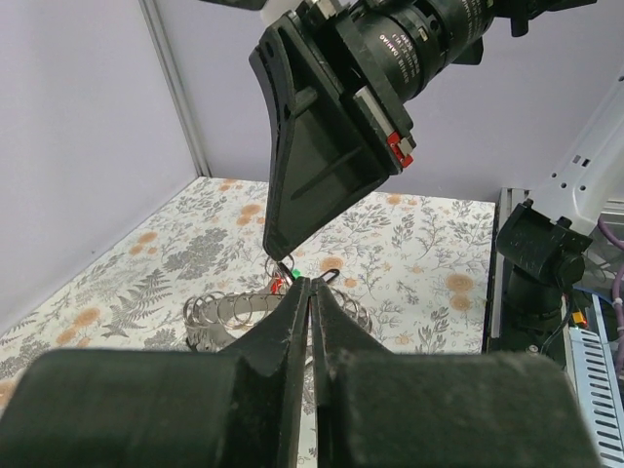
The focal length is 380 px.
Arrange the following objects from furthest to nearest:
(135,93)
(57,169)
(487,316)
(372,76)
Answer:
(135,93)
(57,169)
(487,316)
(372,76)

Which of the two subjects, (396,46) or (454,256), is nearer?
(396,46)

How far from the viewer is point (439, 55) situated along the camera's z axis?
0.722 ft

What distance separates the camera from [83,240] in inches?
29.25

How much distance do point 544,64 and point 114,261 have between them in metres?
0.84

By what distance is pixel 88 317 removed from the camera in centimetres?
61.4

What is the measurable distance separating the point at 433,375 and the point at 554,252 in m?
0.45

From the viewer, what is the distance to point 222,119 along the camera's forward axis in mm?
912

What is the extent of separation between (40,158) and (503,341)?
781 mm

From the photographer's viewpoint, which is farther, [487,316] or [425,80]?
[487,316]

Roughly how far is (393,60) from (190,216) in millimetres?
701

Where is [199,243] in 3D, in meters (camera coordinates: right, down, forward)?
(-0.225, 0.008, 0.743)

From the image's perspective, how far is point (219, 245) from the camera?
2.387ft

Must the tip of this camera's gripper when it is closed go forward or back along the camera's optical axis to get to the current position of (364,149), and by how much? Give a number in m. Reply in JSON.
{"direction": "forward", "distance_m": 0.057}

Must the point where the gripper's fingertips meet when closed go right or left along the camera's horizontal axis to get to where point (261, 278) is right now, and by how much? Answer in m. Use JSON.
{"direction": "left", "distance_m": 0.084}

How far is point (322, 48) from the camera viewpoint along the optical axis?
19.8 cm

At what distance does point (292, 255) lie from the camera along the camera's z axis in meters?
0.67

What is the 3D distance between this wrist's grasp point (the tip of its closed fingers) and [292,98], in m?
0.10

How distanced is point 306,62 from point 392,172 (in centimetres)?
7.3

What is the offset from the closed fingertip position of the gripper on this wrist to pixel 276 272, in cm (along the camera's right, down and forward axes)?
(-5.8, 3.6, 47.1)

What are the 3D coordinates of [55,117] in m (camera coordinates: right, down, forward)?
(-0.458, -0.215, 0.662)

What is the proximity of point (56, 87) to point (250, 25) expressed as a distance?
374mm

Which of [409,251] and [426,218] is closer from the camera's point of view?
[409,251]

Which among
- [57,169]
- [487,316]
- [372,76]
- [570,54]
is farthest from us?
[57,169]

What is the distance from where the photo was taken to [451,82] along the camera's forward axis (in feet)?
2.22

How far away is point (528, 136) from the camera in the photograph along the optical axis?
683 millimetres

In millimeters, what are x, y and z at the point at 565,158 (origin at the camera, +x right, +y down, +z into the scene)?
(279, -89, 415)
